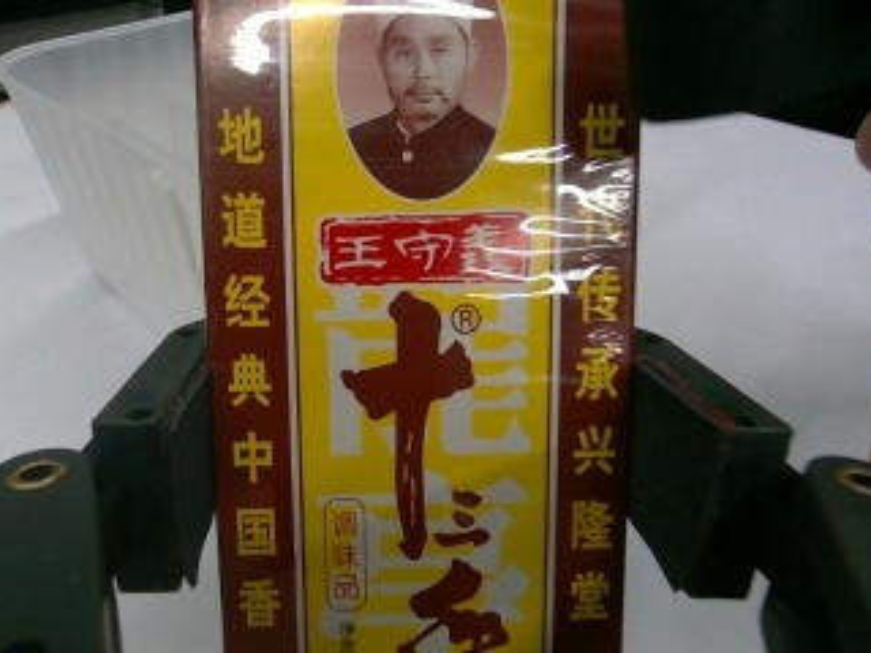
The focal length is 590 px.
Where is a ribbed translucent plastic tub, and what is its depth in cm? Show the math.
Location: (99, 85)
Endpoints: (90, 35), (149, 322)
Size in the image = √((149 - 90)² + (322 - 35)²) = 293 px
Real size ≈ 11.7 cm
Distance from the camera = focal length · real size / size in the image = 590 · 11.7 / 293 = 23.6 cm
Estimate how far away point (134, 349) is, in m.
0.238
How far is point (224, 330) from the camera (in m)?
0.074
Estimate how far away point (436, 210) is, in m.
0.072
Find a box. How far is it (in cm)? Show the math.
Location: (420, 232)
Endpoints: (208, 326), (630, 326)
Size in the image = 630 - 208 = 422 px
Real size ≈ 5.3 cm
Distance from the camera = focal length · real size / size in the image = 590 · 5.3 / 422 = 7.4 cm
